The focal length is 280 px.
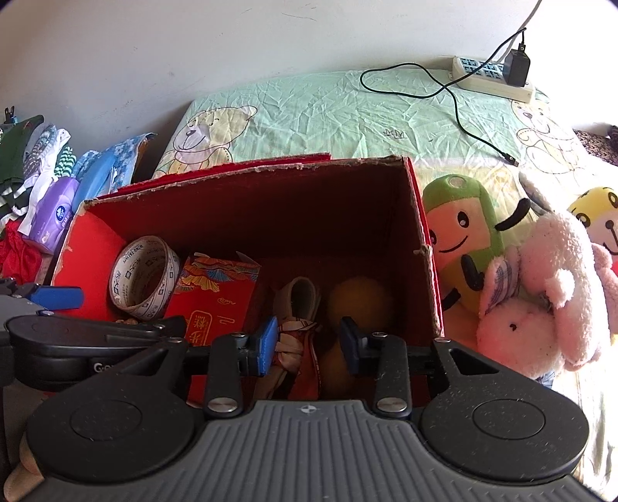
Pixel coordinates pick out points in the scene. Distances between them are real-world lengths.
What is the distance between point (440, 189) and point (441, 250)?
0.175 ft

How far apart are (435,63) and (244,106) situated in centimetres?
38.8

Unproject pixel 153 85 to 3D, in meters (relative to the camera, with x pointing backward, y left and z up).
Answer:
(-0.485, 0.342, 0.362)

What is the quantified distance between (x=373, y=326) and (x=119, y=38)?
2.210 ft

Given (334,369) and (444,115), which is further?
(444,115)

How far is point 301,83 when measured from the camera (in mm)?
477

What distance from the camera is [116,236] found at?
0.862 feet

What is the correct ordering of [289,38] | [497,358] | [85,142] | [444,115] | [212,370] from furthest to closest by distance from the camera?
[85,142] > [289,38] > [444,115] > [497,358] > [212,370]

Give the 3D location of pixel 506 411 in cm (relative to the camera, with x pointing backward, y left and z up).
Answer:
(-4.6, -4.4, -3.6)

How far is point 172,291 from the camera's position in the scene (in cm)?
25.1

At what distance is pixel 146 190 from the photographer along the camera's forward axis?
202 millimetres

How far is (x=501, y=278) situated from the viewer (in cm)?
17.5

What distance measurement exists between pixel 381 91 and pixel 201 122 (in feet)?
1.05

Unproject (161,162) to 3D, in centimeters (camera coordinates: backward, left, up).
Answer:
(-42.6, 25.0, 14.9)

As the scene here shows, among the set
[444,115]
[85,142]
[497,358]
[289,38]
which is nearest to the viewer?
[497,358]

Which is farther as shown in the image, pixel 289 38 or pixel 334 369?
pixel 289 38

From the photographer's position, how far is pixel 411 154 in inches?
13.73

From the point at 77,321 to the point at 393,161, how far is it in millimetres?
203

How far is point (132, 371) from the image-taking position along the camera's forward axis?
65 millimetres

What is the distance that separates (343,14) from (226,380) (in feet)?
1.82

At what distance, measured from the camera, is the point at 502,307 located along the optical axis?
188 mm

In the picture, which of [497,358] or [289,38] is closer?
[497,358]

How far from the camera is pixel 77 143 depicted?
581 mm
